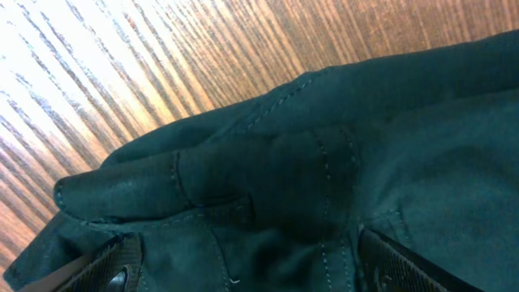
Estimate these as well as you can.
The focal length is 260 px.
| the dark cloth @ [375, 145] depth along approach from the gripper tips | 1.5 centimetres. |
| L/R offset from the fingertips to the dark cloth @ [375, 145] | 4.3 centimetres to the right. |
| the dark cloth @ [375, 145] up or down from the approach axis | Up. |
